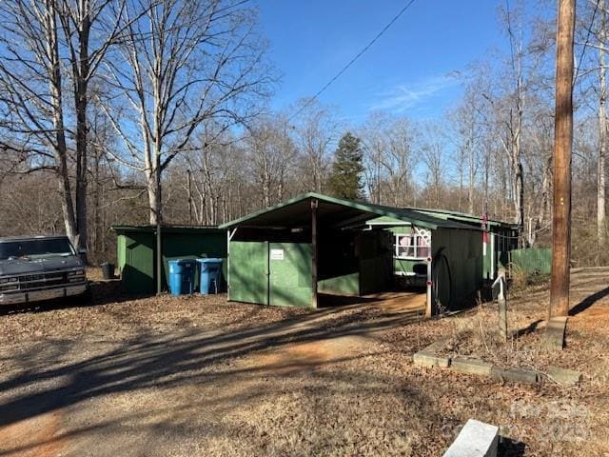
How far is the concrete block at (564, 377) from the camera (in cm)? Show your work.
Opposite edges: (547, 374), (581, 379)
Real span ≈ 40.3 cm
Apparent span = √((581 - 547)² + (379 - 374)²) = 34 px
Focal length ≈ 470 px
Distance from the camera = focal length × real span / apparent span = 470 × 40.3 / 34 = 557.1 cm
